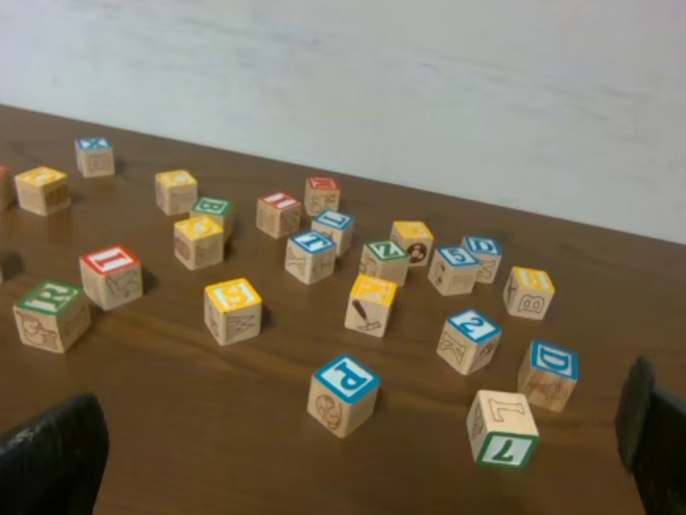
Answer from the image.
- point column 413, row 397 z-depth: 334 mm.
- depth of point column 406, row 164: 612 mm.
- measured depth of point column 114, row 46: 600 mm.
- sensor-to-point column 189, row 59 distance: 592 mm.
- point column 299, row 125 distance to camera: 610 mm.
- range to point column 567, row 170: 584 mm.
